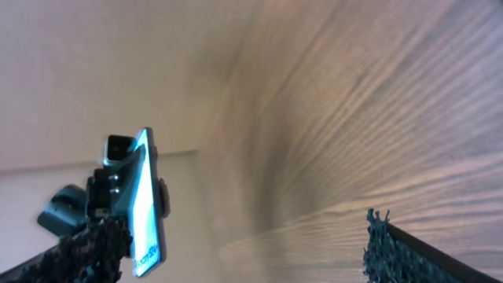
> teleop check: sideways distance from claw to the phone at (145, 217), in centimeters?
left 11.1
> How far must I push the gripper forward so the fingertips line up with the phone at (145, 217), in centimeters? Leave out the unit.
14.1
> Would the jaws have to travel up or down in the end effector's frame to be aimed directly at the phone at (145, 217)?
down
